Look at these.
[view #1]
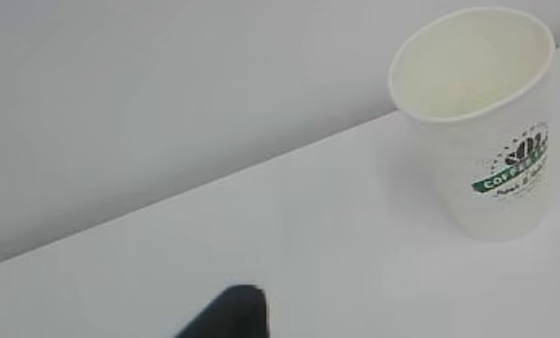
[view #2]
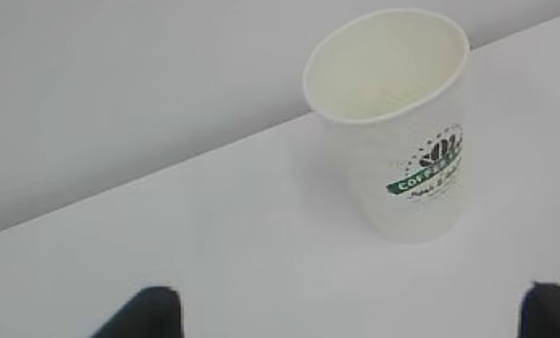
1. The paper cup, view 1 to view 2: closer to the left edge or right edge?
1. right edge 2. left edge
2
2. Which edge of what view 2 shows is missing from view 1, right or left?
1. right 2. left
1
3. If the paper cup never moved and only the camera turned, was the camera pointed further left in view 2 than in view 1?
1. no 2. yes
1
